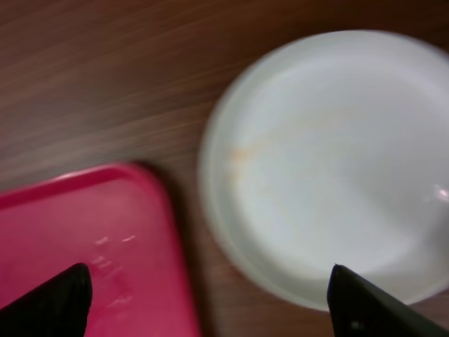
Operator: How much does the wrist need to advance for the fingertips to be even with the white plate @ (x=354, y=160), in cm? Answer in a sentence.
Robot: Only counting the approach direction, the white plate @ (x=354, y=160) is forward of the fingertip plane by 13.2 cm.
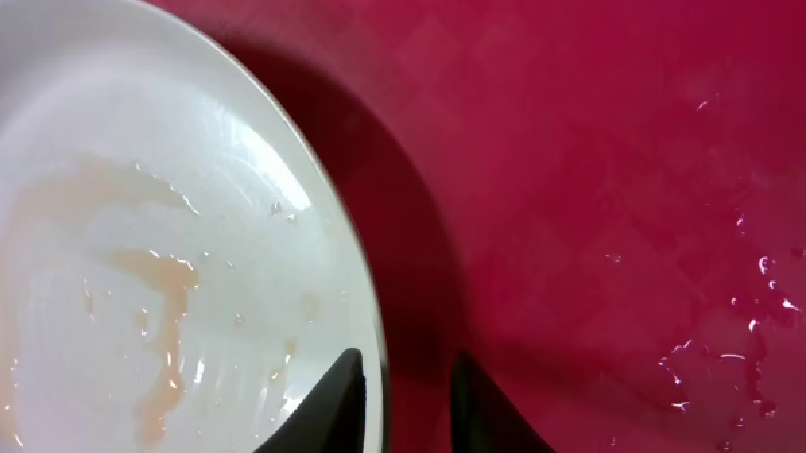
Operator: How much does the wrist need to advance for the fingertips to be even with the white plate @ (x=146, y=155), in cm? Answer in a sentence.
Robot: Only counting the approach direction, the white plate @ (x=146, y=155) is forward of the fingertip plane by 5.0 cm.
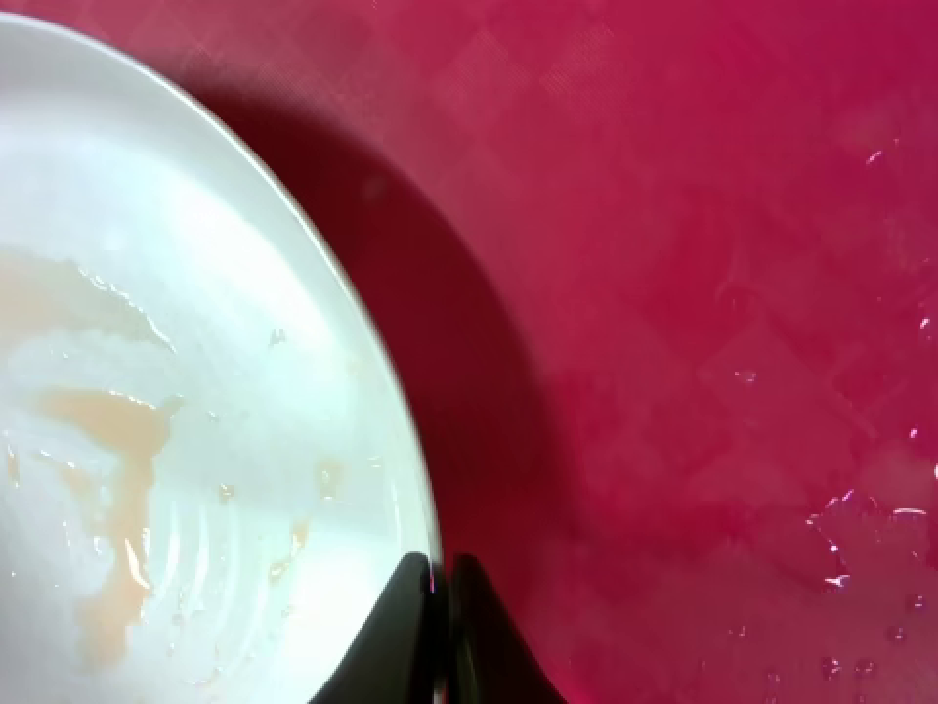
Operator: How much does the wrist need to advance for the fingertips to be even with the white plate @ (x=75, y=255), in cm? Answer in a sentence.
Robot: Only counting the approach direction, the white plate @ (x=75, y=255) is forward of the fingertip plane by 4.7 cm.
